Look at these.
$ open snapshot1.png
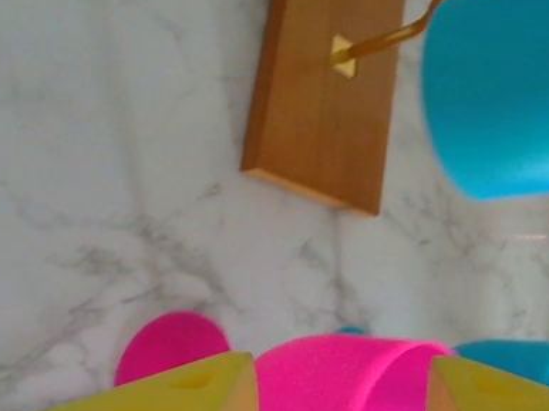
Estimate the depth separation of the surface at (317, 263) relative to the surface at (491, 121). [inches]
Depth difference is 8.8 inches.
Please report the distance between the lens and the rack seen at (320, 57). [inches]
Its depth is about 15.2 inches.
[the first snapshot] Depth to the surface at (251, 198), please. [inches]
Roughly 14.4 inches.
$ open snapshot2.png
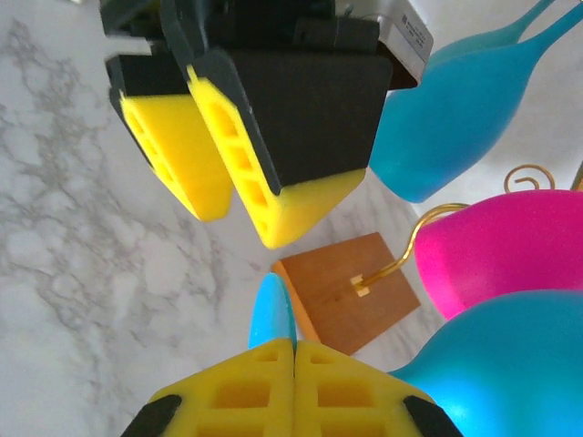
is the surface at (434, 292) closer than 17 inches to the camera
yes
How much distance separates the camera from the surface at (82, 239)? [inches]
About 11.1 inches from the camera.
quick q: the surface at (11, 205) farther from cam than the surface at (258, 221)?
yes
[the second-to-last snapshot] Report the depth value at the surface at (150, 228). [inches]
About 12.5 inches.
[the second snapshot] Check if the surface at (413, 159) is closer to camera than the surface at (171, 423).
no
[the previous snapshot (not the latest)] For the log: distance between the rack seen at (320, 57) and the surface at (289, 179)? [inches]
Looks like 3.6 inches.
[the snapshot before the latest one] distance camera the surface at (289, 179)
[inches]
It's 14.2 inches away.
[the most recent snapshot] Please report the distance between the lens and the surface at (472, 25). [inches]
Looks like 23.6 inches.
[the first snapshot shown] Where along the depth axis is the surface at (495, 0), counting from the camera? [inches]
Looks like 7.0 inches.
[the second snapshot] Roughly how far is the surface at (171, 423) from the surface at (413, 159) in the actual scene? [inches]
I get 8.9 inches.
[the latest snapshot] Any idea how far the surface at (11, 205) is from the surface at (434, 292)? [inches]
Approximately 12.1 inches.
